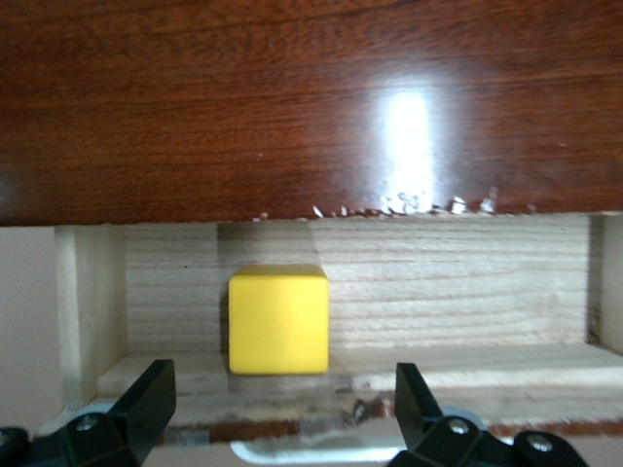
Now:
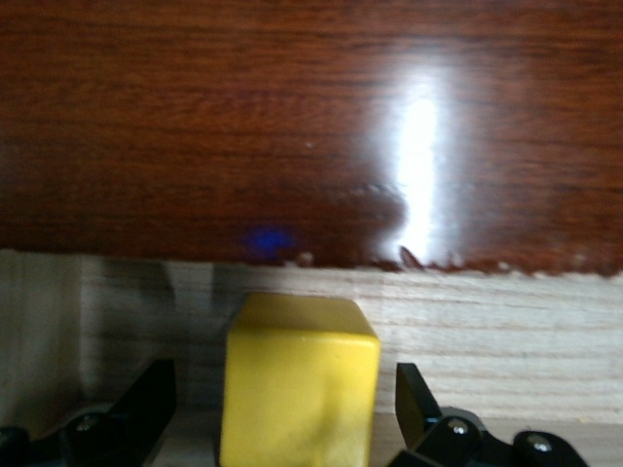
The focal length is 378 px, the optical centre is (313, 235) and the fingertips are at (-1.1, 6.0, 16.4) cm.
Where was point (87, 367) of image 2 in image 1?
[132, 328]
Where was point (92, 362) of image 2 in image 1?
[136, 325]
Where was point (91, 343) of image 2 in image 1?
[134, 311]
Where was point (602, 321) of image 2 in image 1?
[505, 267]
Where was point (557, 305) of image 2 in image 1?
[470, 258]
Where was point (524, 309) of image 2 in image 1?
[446, 263]
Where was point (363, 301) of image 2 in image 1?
[327, 265]
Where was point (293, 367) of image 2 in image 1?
[273, 300]
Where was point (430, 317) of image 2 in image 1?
[377, 274]
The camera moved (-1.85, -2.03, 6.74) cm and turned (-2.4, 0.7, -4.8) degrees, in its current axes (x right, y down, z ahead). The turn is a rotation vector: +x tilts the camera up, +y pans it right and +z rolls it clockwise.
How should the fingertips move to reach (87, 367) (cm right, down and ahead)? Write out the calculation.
In image 1: (132, 328)
Lens distortion: small
Without the rotation = (132, 328) rotated by (2.4, -0.7, 4.8) degrees = (121, 296)
Parallax in y = 296 - 367 = -71 px
Pixels from centre = 296 - 235 = 61 px
Depth = (focal length * move down - pixels from centre * move ahead) / parallax = (378 * (-2.03) - 61 * 6.74) / (-71) = (-767.34 - 411.14) / (-71) = -1178.48 / (-71) = 16.6 cm
Right of the camera: about -10.1 cm
Down from the camera: about 5.9 cm
From the fingertips = (right, down, depth) - fingertips = (-10.1, 5.9, 16.6) - (-1.1, 6.0, 16.4) = (-9.0, -0.1, 0.2) cm
Is that point where the fingertips would close? no
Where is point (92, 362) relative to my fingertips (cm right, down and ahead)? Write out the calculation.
In image 1: (136, 325)
Lens distortion: small
Without the rotation = (136, 325) rotated by (2.4, -0.7, 4.8) degrees = (126, 294)
Parallax in y = 294 - 362 = -68 px
Pixels from centre = 294 - 235 = 59 px
Depth = (focal length * move down - pixels from centre * move ahead) / parallax = (378 * (-2.03) - 59 * 6.74) / (-68) = (-767.34 - 397.66) / (-68) = -1165 / (-68) = 17.1 cm
Right of the camera = (x - centre x) * depth / focal length = (92 - 313) * 17.1 / 378 = -10.0 cm
Down from the camera = (y - centre y) * depth / focal length = (362 - 235) * 17.1 / 378 = 5.7 cm
From the fingertips = (right, down, depth) - fingertips = (-10.0, 5.7, 17.1) - (-1.1, 6.0, 16.4) = (-8.9, -0.3, 0.7) cm
Is that point where the fingertips would close? no
